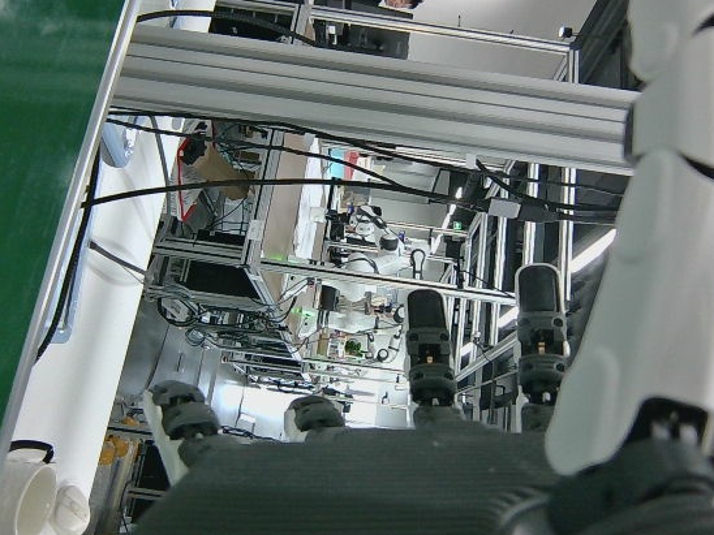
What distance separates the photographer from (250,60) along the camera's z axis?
490 millimetres

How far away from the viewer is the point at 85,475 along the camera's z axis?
40.49 inches

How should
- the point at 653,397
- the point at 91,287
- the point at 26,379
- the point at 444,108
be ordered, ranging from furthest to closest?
the point at 91,287, the point at 444,108, the point at 26,379, the point at 653,397

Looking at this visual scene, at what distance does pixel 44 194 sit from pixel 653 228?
0.861 ft

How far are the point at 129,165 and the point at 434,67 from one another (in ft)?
2.138

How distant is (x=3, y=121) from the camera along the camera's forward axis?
0.768ft

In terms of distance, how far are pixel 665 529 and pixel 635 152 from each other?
0.077 meters

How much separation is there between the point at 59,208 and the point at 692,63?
0.267 meters

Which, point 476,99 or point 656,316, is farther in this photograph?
point 476,99

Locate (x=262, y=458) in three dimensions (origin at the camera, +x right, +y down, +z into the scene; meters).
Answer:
(-0.017, 0.034, 0.108)

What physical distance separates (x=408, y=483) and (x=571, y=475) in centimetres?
2.4

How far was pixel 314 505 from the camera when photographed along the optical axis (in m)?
0.090

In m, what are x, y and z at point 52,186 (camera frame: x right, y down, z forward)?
(-0.138, -0.037, 0.278)

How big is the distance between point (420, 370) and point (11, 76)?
20.7cm

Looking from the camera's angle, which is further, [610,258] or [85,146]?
[85,146]

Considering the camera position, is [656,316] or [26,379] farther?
[26,379]

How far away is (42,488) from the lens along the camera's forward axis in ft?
2.353

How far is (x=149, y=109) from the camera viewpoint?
499mm

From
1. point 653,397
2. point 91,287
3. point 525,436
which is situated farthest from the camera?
point 91,287

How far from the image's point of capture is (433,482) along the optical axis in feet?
0.313

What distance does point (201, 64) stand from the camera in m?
0.488

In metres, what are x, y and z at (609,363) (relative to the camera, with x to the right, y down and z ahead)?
(0.036, 0.014, 0.085)

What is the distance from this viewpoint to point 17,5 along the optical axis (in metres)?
0.231
